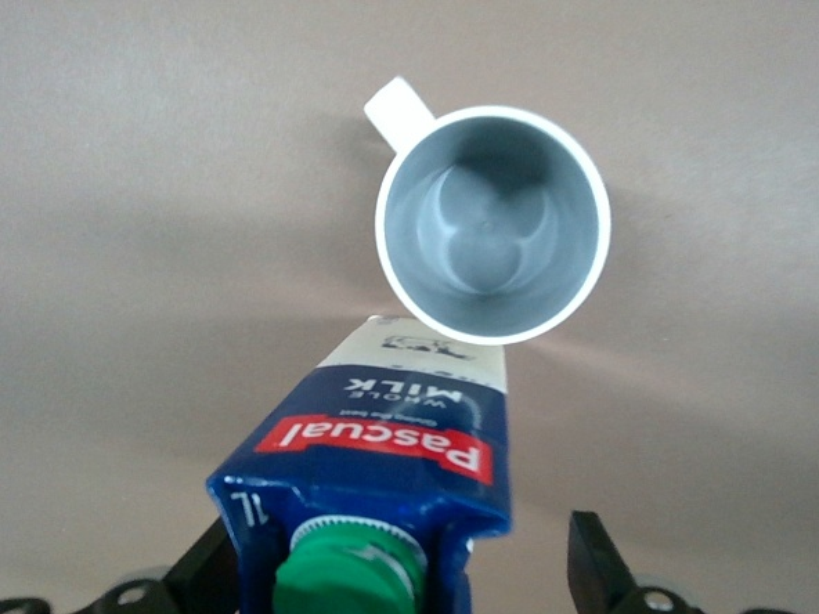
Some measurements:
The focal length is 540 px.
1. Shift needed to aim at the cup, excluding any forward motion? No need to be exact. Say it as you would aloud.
Right: thirty-four millimetres, up: one hundred twelve millimetres
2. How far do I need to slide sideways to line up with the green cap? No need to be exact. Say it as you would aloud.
Left: nine millimetres
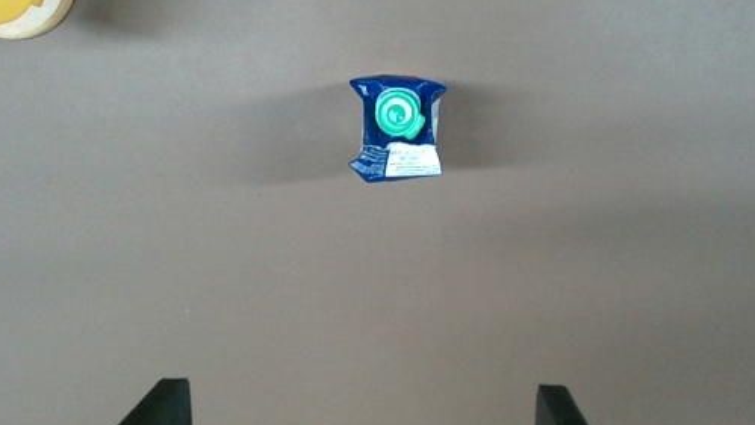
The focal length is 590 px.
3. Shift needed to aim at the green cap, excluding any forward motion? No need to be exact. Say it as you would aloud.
Right: ten millimetres, up: ninety-three millimetres
